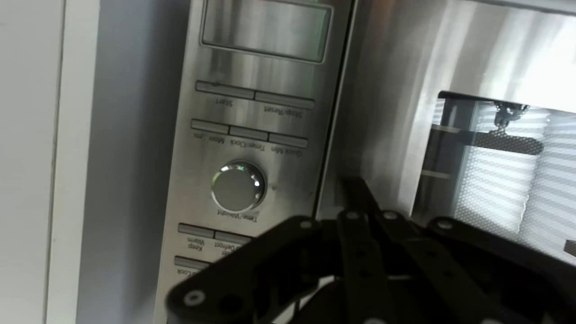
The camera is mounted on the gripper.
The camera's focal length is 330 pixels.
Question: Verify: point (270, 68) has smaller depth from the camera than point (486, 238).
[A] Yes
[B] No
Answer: B

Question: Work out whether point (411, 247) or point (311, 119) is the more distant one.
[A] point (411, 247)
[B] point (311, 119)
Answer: B

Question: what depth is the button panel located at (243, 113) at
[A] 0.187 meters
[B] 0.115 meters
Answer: A

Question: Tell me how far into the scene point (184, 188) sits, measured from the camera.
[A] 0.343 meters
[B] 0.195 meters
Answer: B

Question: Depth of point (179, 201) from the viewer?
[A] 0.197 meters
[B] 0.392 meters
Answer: A

